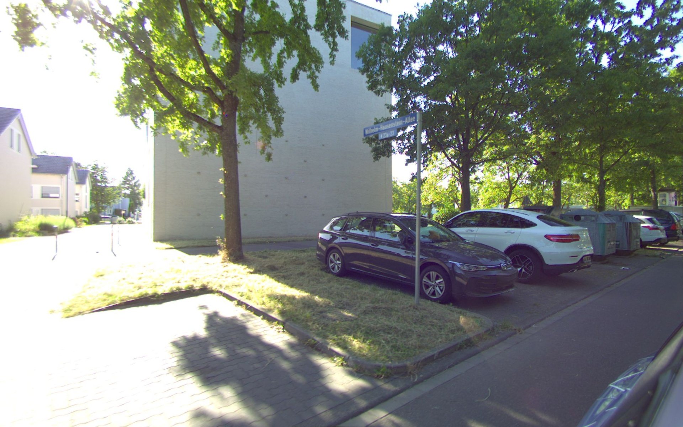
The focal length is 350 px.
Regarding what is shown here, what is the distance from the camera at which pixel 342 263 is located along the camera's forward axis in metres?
7.95

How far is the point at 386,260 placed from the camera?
6.87 m

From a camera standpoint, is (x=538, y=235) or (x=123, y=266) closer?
(x=538, y=235)

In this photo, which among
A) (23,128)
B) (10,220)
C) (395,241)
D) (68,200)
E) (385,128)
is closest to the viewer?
(385,128)

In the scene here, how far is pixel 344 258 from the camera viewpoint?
311 inches

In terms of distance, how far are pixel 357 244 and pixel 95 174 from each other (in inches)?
3419

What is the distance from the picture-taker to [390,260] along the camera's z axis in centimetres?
681

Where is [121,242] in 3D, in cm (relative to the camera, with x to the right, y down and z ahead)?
(-1080, 161, 1766)

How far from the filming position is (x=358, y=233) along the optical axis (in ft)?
24.9

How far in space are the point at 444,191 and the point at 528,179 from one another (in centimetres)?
1195

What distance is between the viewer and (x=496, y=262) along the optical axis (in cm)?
581

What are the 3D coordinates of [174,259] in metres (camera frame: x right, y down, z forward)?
(-4.50, 1.33, 9.81)

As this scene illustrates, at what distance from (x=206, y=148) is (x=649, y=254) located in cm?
1576

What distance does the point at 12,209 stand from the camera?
91.6ft

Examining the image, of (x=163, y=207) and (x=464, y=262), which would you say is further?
(x=163, y=207)

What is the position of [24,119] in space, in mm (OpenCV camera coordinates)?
(-26343, -7270, 29750)

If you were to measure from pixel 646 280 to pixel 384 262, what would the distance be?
6.19 m

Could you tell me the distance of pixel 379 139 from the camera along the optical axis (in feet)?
54.3

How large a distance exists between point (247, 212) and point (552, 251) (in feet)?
55.4

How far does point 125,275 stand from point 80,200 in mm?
69442

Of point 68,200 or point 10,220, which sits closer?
point 10,220

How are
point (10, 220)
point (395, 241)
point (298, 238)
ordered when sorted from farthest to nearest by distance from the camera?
1. point (10, 220)
2. point (298, 238)
3. point (395, 241)

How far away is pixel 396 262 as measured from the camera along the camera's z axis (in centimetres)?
668
